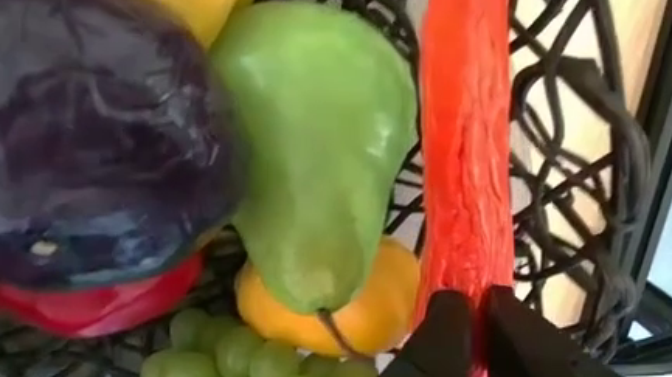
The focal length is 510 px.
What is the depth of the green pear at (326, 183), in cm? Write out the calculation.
Real size ≈ 7.8 cm
Endpoints: (305, 1), (341, 306)
Size in pixels = √((341 - 305)² + (306 - 1)²) = 307 px
Depth = focal length × real size / size in pixels = 510 × 7.8 / 307 = 13.0 cm
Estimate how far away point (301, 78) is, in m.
0.120
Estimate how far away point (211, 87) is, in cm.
9.9
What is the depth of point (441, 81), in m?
0.107
